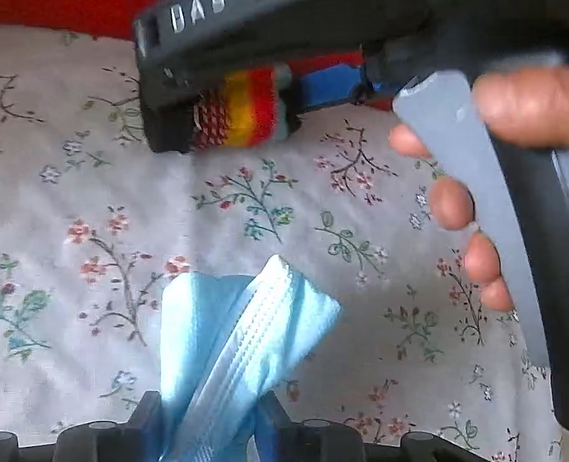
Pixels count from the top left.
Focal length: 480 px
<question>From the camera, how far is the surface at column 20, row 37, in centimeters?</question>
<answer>21.2</answer>
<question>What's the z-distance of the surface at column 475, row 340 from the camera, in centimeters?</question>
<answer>26.0</answer>
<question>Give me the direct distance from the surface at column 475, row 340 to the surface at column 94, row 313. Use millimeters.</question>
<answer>209</answer>
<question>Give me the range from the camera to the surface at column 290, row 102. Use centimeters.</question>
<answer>23.2</answer>
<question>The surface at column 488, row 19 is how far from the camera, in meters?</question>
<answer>0.097</answer>
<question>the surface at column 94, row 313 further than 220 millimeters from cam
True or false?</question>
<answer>false</answer>
